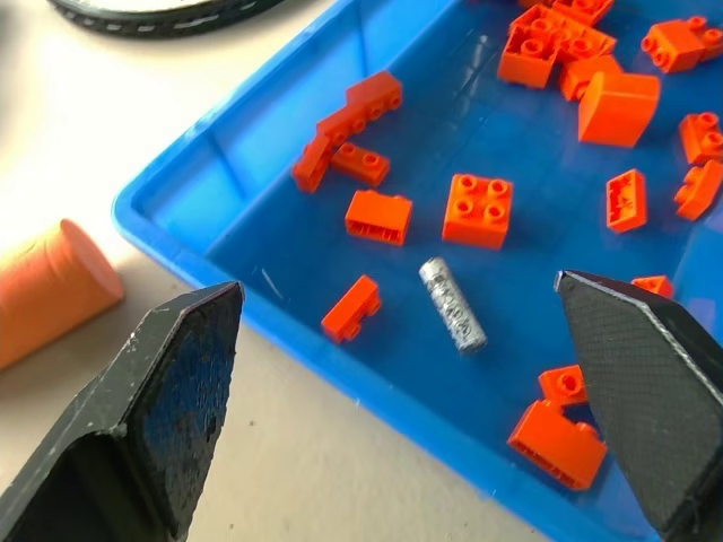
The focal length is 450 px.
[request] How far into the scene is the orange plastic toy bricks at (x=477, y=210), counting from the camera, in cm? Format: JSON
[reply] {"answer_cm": 21.6}
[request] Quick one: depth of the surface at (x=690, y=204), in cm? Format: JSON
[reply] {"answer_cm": 21.6}
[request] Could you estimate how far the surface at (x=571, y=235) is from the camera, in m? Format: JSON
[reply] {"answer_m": 0.224}
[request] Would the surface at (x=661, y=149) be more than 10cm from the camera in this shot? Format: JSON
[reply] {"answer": true}
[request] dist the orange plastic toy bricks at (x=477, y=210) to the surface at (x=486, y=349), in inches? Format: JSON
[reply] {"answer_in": 2.6}
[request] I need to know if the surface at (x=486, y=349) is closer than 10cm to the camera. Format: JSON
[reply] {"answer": false}
